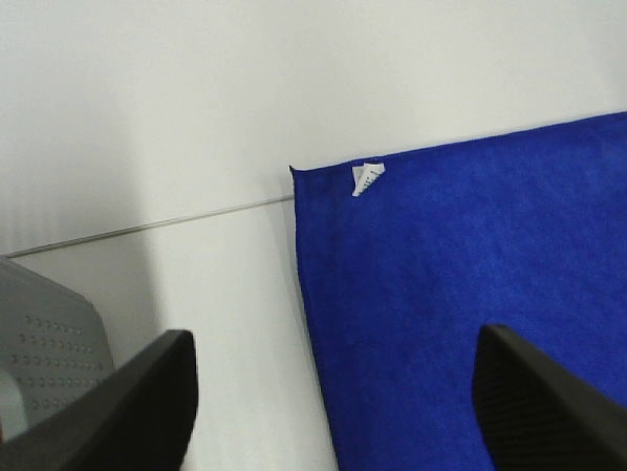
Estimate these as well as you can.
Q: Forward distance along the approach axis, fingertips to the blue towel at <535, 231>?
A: Only counting the approach direction, the blue towel at <535, 231> is forward of the fingertip plane by 270 millimetres.
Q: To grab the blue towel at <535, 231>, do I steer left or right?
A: To line up with the blue towel at <535, 231>, the gripper must shift right.
